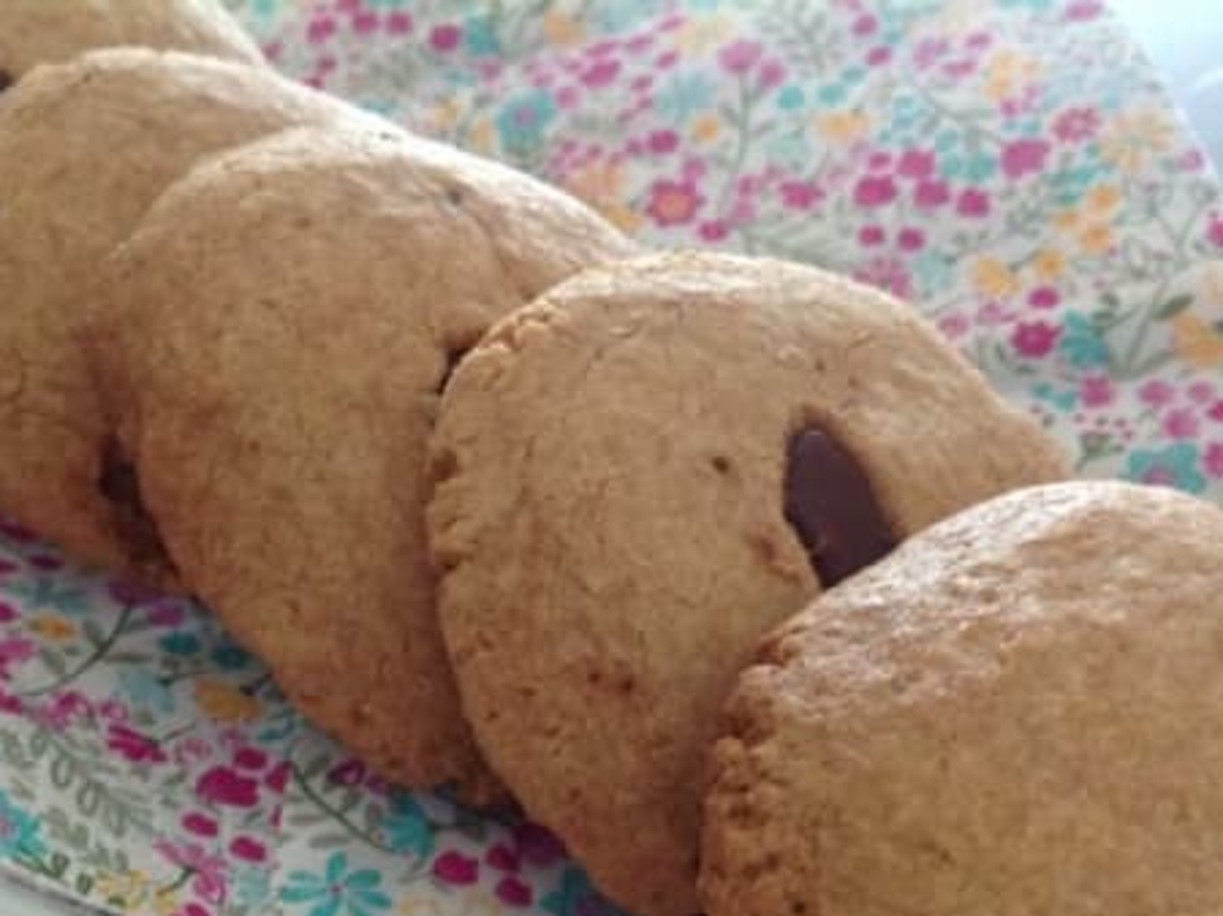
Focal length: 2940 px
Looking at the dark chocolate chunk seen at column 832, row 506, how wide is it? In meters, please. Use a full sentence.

The real width of the dark chocolate chunk seen at column 832, row 506 is roughly 0.010 metres.

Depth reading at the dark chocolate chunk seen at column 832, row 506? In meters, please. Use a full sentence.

From the lens, the dark chocolate chunk seen at column 832, row 506 is about 0.316 metres away.

